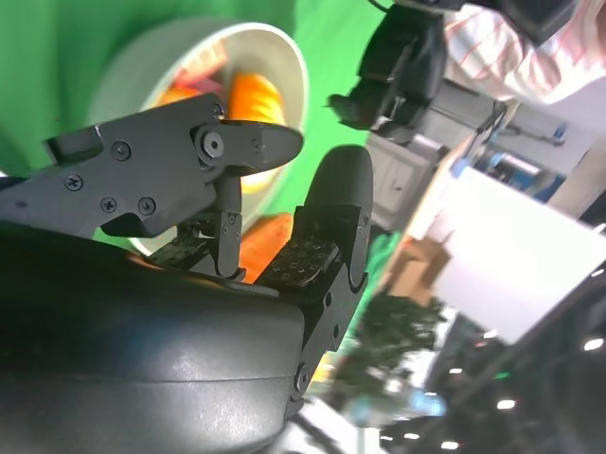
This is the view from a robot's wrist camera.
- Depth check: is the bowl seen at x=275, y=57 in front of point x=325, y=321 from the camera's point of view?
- No
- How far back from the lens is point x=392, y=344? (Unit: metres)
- 5.122 m
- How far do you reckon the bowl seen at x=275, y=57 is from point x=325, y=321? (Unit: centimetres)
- 26.1 cm
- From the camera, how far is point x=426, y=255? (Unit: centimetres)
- 256.7 cm
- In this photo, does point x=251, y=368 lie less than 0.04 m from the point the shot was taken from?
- No
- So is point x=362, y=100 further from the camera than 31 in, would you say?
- No
